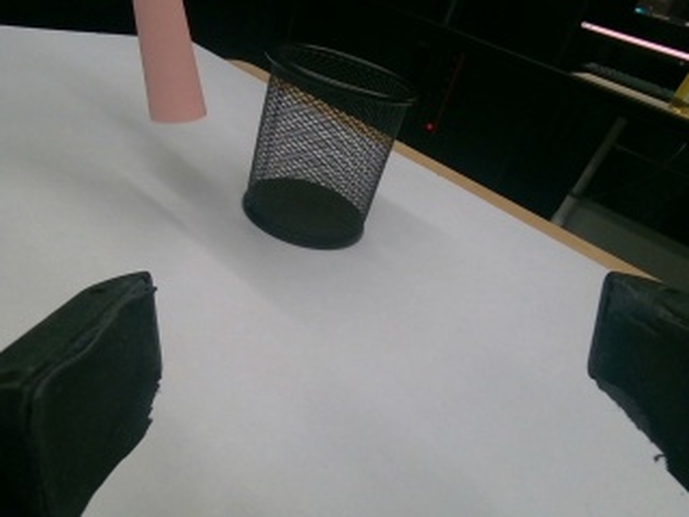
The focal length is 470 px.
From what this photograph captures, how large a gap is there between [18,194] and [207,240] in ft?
0.33

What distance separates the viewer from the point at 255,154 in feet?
0.92

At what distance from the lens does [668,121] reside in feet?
3.12

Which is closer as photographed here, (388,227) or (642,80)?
(388,227)

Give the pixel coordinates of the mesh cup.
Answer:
(328,147)

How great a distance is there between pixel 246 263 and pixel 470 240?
190 millimetres

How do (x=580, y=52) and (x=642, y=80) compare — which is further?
(x=580, y=52)

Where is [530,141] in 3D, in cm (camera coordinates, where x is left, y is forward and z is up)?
(-65.7, 166.2, 41.5)

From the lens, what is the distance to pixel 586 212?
1.59 meters

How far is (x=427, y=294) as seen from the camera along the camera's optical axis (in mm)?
283

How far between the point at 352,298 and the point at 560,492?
130 millimetres

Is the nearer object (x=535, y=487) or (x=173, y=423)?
(x=173, y=423)

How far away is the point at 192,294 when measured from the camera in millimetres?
221

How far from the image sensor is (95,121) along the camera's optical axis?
342 millimetres

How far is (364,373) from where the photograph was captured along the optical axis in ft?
0.69

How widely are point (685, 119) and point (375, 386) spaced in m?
1.06

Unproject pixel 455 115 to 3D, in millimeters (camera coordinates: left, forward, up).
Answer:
(-437, 1851, 565)

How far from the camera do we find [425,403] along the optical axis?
208mm
